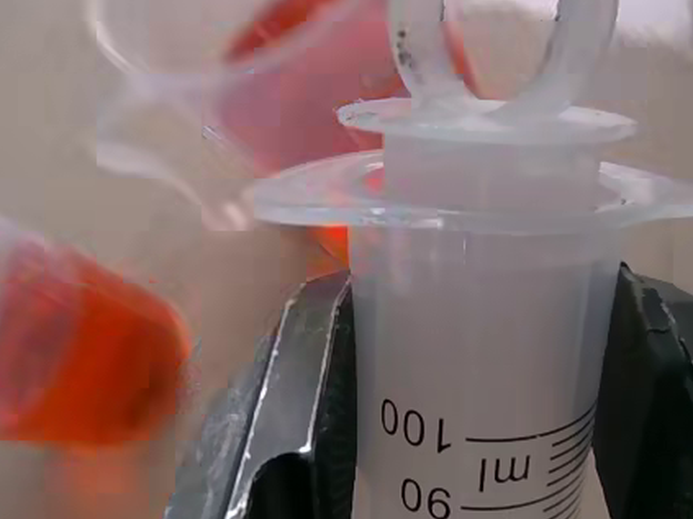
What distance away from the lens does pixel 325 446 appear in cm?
6.4

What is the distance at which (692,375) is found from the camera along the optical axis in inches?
2.50

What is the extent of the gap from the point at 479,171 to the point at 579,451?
0.041 metres

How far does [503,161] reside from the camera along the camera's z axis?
0.068 metres

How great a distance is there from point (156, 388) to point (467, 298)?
195mm

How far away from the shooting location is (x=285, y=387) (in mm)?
68

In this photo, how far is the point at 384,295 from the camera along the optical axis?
0.078 m

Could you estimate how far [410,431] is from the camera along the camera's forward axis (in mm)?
80

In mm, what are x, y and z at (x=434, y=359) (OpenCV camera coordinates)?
(10, 12, 75)

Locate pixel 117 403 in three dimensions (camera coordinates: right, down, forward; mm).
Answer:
(-78, 49, 227)

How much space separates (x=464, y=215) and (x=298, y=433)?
0.094ft

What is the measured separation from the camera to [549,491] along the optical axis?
81 mm

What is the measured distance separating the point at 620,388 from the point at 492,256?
0.024 meters

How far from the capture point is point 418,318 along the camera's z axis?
0.246 feet

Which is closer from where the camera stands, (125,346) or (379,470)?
(379,470)

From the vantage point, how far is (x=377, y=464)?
84 millimetres

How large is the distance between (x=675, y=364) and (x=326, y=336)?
0.125ft

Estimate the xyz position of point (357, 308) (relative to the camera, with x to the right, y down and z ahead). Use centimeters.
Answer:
(0.2, 0.6, 8.3)

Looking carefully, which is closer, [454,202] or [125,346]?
[454,202]

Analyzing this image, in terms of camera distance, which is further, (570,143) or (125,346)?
(125,346)

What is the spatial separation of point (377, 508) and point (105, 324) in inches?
6.08
